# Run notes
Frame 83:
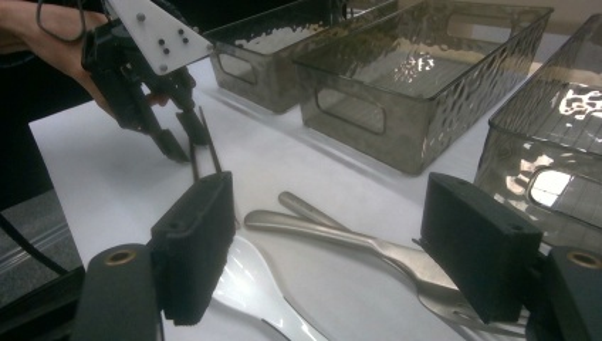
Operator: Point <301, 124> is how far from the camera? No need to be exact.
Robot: 14 inches
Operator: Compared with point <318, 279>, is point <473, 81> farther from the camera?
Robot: yes
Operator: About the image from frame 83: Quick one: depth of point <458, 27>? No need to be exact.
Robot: 17 inches
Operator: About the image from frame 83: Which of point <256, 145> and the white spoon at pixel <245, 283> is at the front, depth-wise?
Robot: the white spoon at pixel <245, 283>
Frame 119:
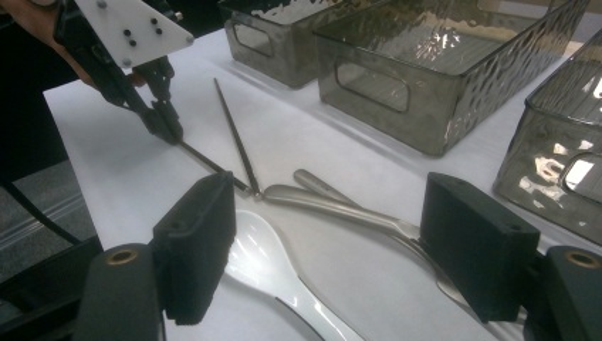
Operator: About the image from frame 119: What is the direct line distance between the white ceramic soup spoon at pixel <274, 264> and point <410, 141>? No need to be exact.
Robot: 6 inches
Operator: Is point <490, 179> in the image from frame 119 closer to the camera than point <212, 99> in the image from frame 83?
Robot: yes
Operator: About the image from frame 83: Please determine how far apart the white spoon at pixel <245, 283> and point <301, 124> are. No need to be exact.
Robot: 8 inches
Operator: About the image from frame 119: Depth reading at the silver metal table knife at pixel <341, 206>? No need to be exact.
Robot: 9 inches
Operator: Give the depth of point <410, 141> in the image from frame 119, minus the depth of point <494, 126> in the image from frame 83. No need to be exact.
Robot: 3 inches
